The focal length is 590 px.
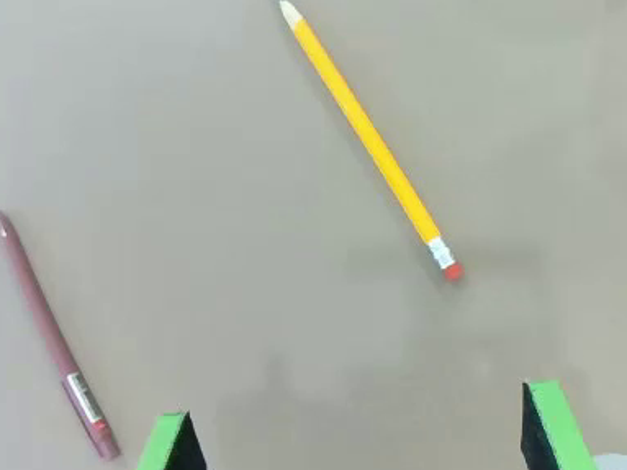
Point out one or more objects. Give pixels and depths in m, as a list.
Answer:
- yellow pencil [365,141]: 0.253 m
- pinkish-brown pen [48,334]: 0.279 m

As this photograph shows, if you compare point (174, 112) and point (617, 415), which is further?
point (174, 112)

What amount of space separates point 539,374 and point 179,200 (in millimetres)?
179

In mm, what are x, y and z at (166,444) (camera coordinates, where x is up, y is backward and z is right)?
(-47, -126, -34)

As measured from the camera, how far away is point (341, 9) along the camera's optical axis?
0.269 metres

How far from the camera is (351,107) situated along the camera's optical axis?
25.6 centimetres

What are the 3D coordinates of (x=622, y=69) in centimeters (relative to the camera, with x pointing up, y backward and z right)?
(7.6, -23.6, 13.9)

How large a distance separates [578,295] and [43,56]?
0.305 m

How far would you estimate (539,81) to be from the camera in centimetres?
24.4

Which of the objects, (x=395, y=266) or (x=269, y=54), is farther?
(x=269, y=54)

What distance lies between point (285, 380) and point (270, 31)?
0.163 metres

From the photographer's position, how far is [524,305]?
235mm

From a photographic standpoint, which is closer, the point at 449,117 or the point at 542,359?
the point at 542,359

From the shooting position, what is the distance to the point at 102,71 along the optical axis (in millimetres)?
294

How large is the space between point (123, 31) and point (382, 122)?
14.9cm

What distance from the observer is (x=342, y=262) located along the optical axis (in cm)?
25.4

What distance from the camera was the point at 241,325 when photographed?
10.28 inches

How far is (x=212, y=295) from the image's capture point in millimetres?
266
